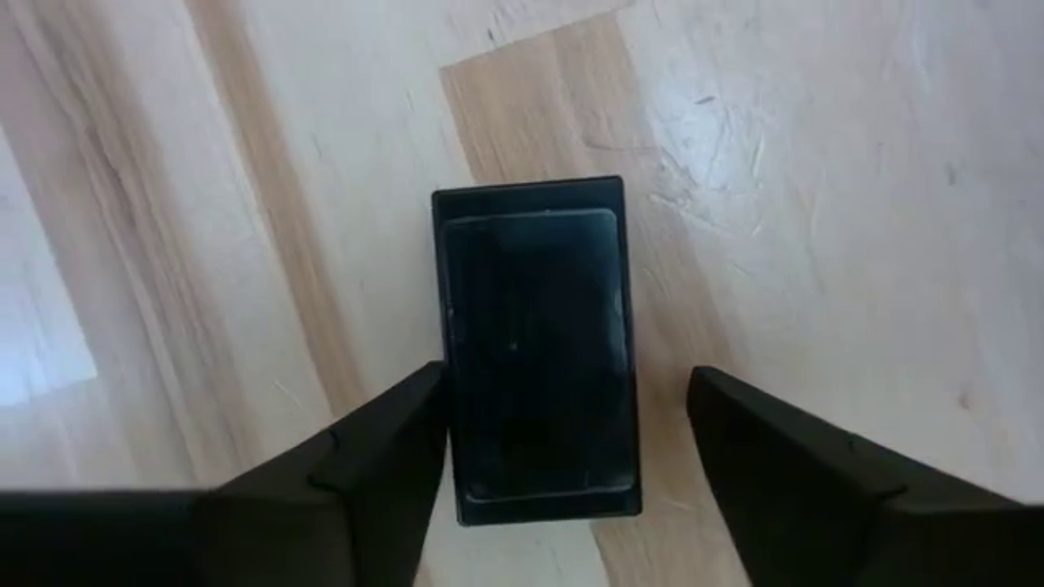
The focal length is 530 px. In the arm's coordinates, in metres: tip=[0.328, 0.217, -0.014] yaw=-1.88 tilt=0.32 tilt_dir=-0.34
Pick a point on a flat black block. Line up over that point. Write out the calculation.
Flat black block: pixel (539, 344)
Where the gripper would land: (575, 386)
Gap right in the image ~ -0.008 m
Gap up in the image ~ 0.012 m
Image right, in the arm's axes = (cos(yaw), sin(yaw)) = (cos(-1.88), sin(-1.88)) = (-0.304, -0.953)
Image up, in the arm's axes = (-sin(yaw), cos(yaw)) = (0.953, -0.304)
Move = gap right * image right + gap up * image up = -0.008 * (-0.304, -0.953) + 0.012 * (0.953, -0.304) = (0.014, 0.004) m
Target = tip + move = (0.328, 0.217) + (0.014, 0.004) = (0.342, 0.221) m
Length of the move = sqrt(0.014**2 + 0.004**2) = 0.015 m
Lined up to begin with (within 0.02 m)? 0.015 < 0.02, so yes
